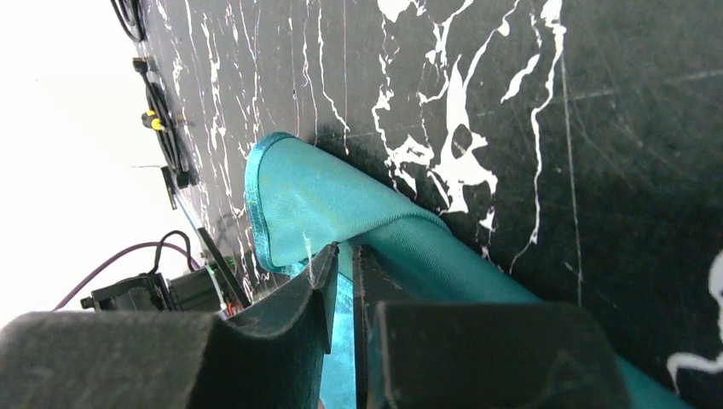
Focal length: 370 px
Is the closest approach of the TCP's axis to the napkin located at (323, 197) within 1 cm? nope
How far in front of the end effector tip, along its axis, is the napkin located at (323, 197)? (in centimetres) 1.0
